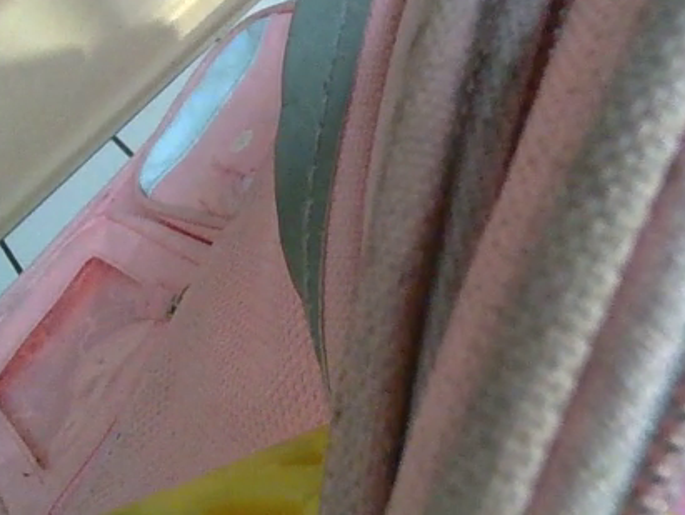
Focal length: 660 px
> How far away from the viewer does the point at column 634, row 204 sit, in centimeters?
4.7 cm, roughly.
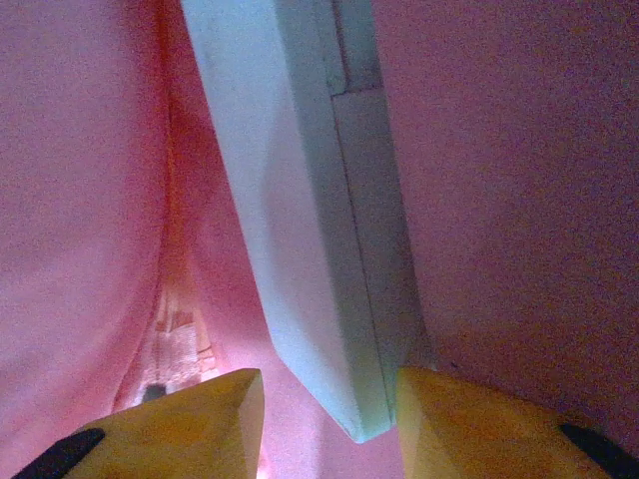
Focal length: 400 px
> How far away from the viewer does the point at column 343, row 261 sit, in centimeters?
8.4 cm, roughly.
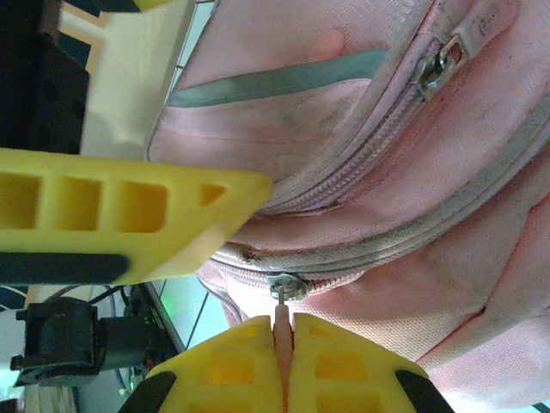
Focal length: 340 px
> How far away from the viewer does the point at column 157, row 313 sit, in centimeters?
45.7 cm, roughly.
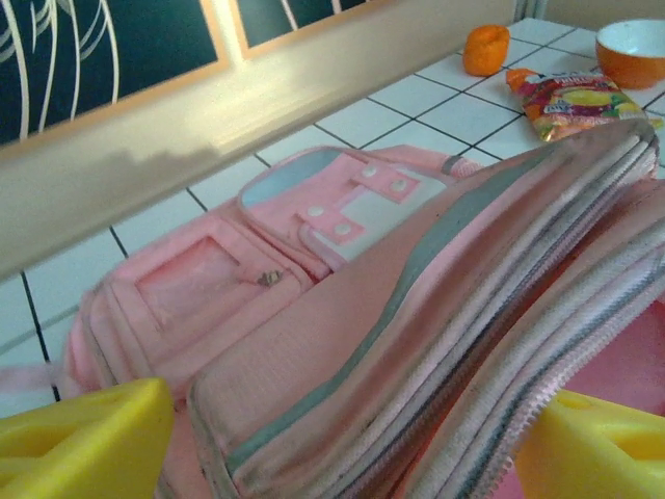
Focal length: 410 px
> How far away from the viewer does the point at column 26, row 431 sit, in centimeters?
7.1 cm, roughly.
